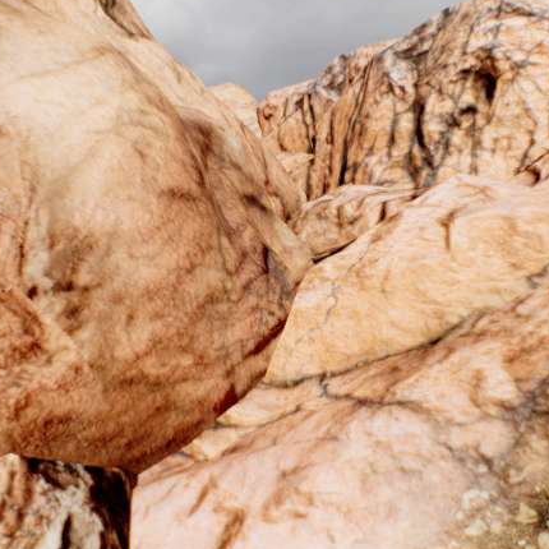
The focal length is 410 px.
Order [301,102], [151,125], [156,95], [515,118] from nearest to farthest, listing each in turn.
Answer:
[151,125], [156,95], [515,118], [301,102]

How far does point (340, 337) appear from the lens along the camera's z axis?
29.3ft

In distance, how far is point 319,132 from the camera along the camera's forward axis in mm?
32073

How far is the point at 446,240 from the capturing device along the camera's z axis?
889 centimetres

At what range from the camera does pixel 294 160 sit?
39.1 metres

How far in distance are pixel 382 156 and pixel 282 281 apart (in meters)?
15.2

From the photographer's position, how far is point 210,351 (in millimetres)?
7830

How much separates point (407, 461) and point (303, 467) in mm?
1563

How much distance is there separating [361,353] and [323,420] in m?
2.01

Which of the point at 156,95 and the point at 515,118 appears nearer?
the point at 156,95

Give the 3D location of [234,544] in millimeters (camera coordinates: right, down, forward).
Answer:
(-475, 3491, 5688)

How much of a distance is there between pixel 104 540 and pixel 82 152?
5.21m

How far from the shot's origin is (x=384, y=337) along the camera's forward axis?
8.50 metres

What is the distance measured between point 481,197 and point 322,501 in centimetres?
785

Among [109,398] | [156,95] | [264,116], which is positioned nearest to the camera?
[109,398]

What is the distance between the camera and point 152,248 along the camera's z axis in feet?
21.9

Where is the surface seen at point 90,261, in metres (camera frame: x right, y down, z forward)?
(-2.53, -0.22, 6.11)

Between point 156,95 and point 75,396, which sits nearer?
point 75,396

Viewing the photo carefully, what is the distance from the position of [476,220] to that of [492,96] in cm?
1347

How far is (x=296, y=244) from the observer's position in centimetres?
1184

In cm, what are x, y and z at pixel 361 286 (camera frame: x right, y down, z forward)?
(208, 26, 939)

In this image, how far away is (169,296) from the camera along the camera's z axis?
6927mm

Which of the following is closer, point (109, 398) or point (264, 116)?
point (109, 398)
